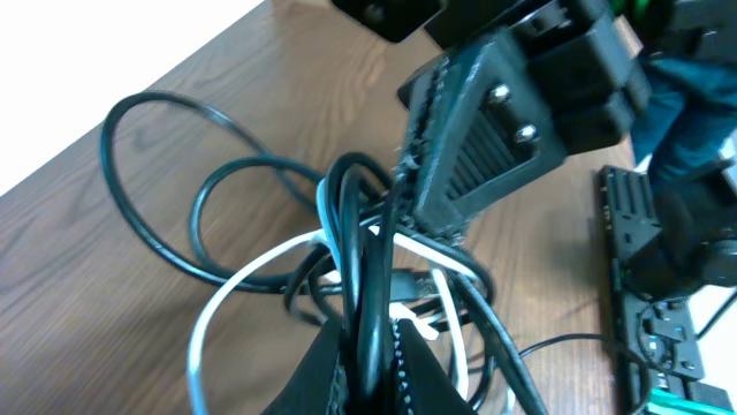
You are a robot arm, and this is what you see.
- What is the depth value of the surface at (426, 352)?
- 3.0 inches
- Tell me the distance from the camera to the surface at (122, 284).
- 15.7 inches
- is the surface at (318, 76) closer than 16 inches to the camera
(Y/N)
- N
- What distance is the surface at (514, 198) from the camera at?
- 20.7 inches
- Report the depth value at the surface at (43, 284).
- 15.4 inches
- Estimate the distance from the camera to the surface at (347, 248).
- 3.8 inches
